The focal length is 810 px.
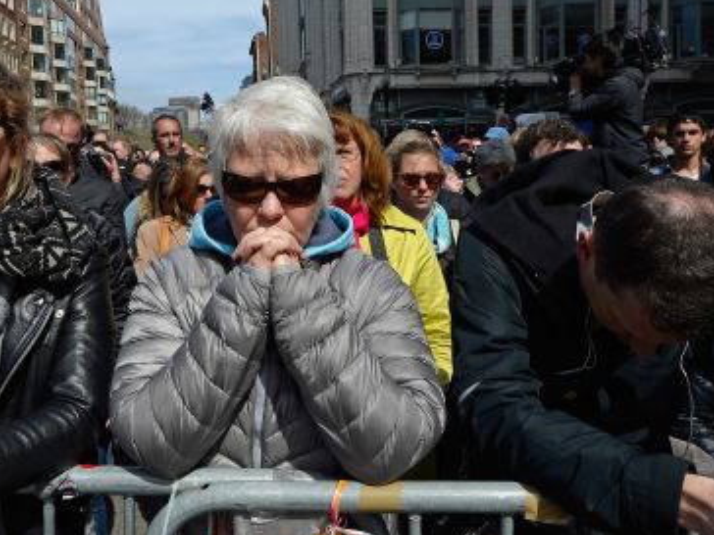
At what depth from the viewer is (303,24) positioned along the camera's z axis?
66.1m

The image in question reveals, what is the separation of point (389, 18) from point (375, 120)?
5.22 metres

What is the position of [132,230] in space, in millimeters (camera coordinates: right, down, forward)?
(-1604, -266, 5639)

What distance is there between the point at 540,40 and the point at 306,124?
41179 mm

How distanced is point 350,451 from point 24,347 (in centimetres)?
82

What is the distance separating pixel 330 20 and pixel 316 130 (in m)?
46.1

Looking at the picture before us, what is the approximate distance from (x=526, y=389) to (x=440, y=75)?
39.3 m

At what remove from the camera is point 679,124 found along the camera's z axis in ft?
21.9

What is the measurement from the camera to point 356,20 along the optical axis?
3985 centimetres

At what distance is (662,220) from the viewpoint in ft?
5.66

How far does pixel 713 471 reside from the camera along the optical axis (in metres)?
1.98

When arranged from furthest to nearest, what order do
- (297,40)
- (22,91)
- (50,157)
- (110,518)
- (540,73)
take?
(297,40)
(540,73)
(50,157)
(110,518)
(22,91)

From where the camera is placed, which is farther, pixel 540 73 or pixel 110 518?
pixel 540 73

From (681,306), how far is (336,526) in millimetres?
869

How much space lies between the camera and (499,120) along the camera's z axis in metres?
17.9

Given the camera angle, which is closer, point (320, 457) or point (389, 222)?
point (320, 457)

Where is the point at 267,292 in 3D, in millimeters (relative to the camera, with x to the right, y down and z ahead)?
(-192, 53, 1720)

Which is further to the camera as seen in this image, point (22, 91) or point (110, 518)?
point (110, 518)

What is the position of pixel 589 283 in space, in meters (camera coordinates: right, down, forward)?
(0.53, 0.03, 1.92)

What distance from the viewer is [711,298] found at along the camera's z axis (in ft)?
5.69

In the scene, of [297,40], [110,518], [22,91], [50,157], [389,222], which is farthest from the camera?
[297,40]

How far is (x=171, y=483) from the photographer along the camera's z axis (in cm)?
185

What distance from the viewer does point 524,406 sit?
6.19 feet
